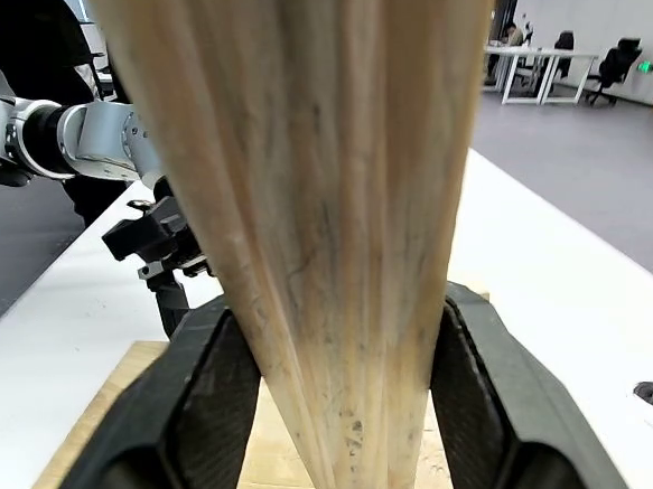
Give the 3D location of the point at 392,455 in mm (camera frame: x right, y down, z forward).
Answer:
(17, 55, 85)

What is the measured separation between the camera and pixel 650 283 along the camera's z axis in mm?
342

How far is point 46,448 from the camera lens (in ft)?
0.741

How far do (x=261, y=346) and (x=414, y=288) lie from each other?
3.5 centimetres

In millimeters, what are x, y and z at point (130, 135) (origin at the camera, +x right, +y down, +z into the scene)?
(-151, -83, 272)

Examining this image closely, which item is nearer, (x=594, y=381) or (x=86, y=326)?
(x=594, y=381)

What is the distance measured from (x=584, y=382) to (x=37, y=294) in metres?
0.527

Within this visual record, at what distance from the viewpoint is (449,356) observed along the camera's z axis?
2.57 inches

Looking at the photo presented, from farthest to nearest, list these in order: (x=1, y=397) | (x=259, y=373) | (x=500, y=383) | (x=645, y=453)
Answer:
(x=1, y=397) → (x=645, y=453) → (x=259, y=373) → (x=500, y=383)

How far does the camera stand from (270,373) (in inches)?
2.98

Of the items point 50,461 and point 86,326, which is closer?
point 50,461

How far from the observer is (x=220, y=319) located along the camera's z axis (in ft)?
0.225

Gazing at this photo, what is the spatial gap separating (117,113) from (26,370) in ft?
0.754

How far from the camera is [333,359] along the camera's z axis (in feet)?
0.231

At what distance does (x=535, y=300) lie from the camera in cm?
33.0

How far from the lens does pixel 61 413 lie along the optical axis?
0.814 feet

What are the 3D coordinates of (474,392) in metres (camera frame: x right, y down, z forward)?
(0.025, 0.025, 0.056)

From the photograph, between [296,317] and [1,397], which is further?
[1,397]

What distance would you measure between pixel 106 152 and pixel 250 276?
0.285 m

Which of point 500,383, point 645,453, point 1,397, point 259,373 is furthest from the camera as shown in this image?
point 1,397

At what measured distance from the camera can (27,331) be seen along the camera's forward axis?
0.325 metres

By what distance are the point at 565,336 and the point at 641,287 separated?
0.127 metres
